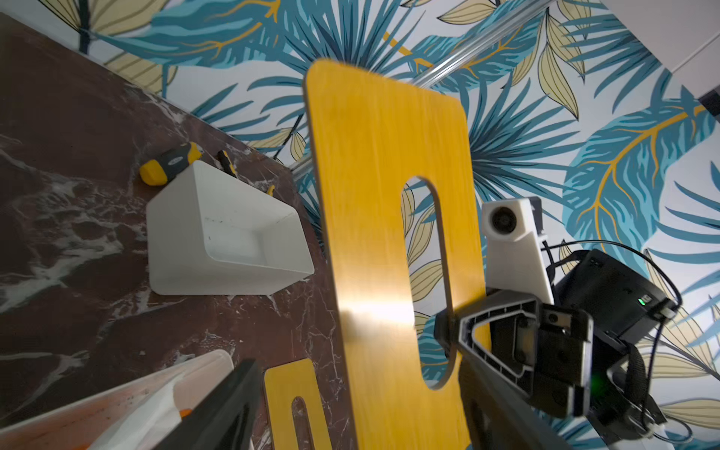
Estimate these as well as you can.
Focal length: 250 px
Measure the yellow lid located at (373, 312) to point (465, 264), straight line. Measure in centimetres. A rough figure will do. -> 8 centimeters
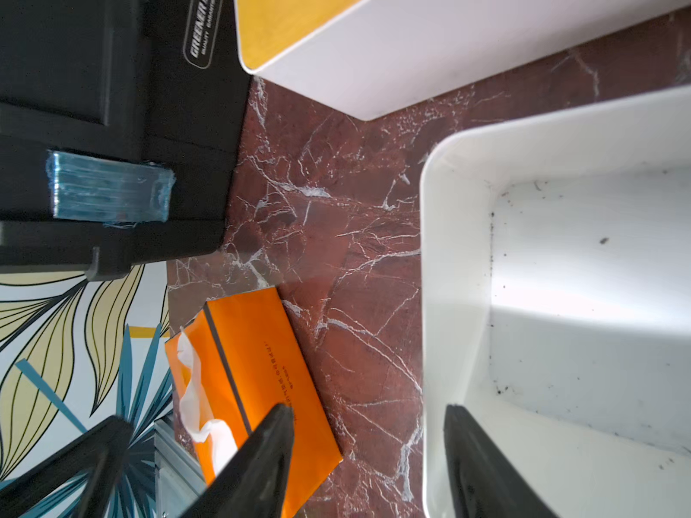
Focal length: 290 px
Measure the open white box located at (450, 147) to point (397, 237), straight line. Measure in centimetres. A rough figure will do. -> 11 centimeters
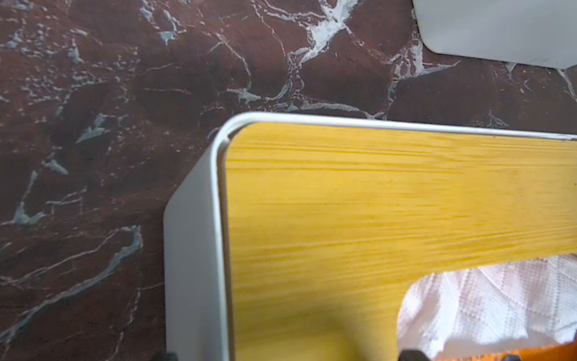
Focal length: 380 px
Measure point (14, 277) to the yellow wooden lid located at (362, 211), straight line. Measure in centimetres. A rough figure will do. -> 14 centimeters
